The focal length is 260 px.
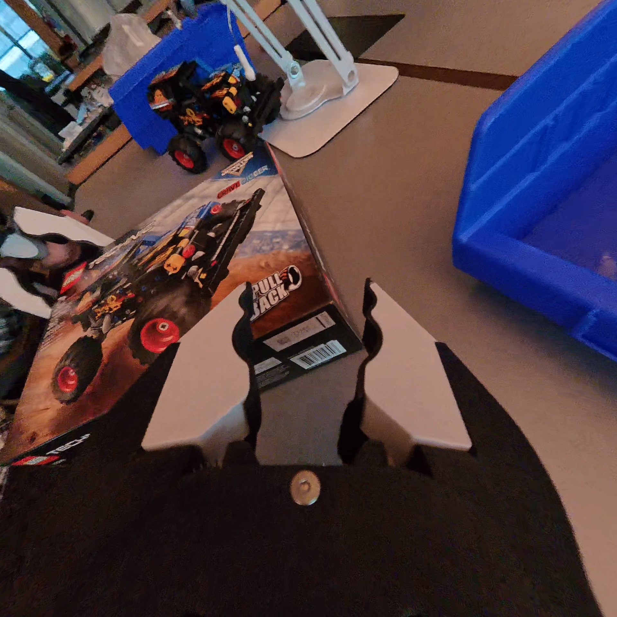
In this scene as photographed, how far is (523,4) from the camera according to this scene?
0.281 metres

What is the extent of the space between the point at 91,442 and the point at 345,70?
0.419m

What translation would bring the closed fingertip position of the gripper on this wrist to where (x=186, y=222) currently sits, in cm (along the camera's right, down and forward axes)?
(-10.5, -5.8, 6.8)

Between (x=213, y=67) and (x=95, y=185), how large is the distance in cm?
40.9

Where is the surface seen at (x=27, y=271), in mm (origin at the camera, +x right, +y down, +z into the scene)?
(-320, -43, 295)

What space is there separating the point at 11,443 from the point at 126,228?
0.376m

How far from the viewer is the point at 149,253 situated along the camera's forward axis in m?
0.222

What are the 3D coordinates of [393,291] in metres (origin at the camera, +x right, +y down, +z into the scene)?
(0.064, -0.012, 0.195)

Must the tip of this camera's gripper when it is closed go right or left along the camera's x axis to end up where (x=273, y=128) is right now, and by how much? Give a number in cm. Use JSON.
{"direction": "left", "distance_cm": 5.2}

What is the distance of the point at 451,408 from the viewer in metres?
0.069

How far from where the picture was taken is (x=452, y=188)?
214 mm

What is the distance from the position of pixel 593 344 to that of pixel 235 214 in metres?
0.217

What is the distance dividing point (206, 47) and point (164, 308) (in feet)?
1.868

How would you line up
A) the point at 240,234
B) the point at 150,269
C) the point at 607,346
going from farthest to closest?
the point at 150,269
the point at 240,234
the point at 607,346

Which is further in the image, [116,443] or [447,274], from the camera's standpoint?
[447,274]

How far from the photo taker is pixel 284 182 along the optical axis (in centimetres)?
19.6

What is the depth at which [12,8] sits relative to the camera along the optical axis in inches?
114.62

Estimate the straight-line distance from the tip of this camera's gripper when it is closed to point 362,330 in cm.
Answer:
6.3

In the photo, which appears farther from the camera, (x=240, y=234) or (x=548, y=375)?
(x=240, y=234)

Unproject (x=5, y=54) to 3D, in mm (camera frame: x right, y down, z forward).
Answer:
(-4439, -3724, 3790)

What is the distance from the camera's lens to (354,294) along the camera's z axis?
0.208 m

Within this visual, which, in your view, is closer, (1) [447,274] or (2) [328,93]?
(1) [447,274]

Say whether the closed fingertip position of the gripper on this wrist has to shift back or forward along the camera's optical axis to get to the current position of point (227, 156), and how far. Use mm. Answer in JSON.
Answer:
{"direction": "forward", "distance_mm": 214}

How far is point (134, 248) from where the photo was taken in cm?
23.8

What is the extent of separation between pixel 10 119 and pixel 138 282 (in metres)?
6.405

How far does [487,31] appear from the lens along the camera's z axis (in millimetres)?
285

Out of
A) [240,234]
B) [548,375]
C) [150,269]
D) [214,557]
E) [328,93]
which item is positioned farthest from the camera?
[328,93]
